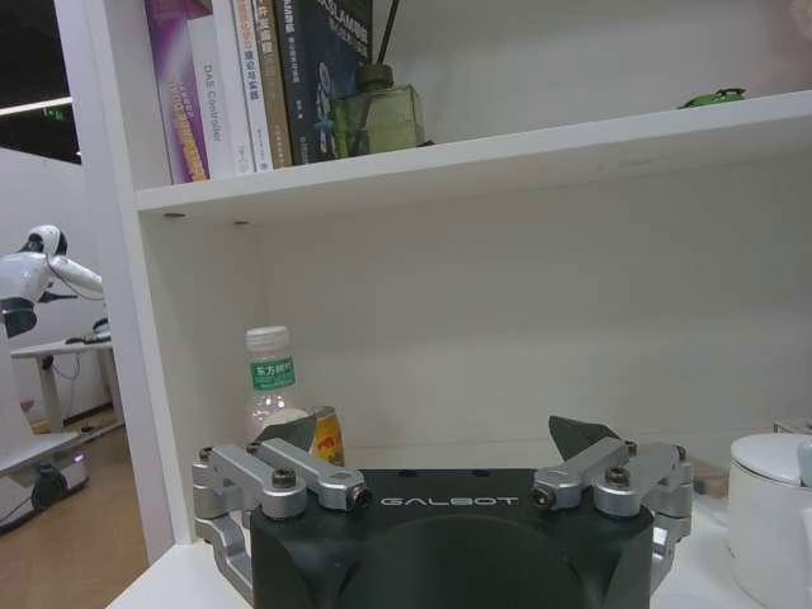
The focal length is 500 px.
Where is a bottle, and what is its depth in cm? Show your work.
Position in the image: (378, 119)
Opposite edges: (335, 113), (420, 103)
Span in the image = sqrt((420 - 335)^2 + (113 - 103)^2) = 86 px
Actual span ≈ 9.1 cm
Distance = focal length * actual span / span in the image = 500 * 9.1 / 86 = 52.9 cm
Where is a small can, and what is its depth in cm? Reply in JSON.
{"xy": [327, 444], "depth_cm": 55.9}
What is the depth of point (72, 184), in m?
4.207
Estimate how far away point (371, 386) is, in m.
0.690
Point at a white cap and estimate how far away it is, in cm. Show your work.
Position in the image: (274, 336)
Opposite edges: (246, 340), (289, 336)
Span in the image = sqrt((289 - 246)^2 + (340 - 336)^2) = 43 px
Actual span ≈ 4.0 cm
Distance = focal length * actual span / span in the image = 500 * 4.0 / 43 = 46.5 cm
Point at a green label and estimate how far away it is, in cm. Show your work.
Position in the image: (269, 374)
Opposite edges: (253, 378), (293, 371)
Span in the image = sqrt((293 - 253)^2 + (378 - 371)^2) = 41 px
Actual span ≈ 3.8 cm
Distance = focal length * actual span / span in the image = 500 * 3.8 / 41 = 46.3 cm
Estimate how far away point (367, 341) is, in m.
0.684
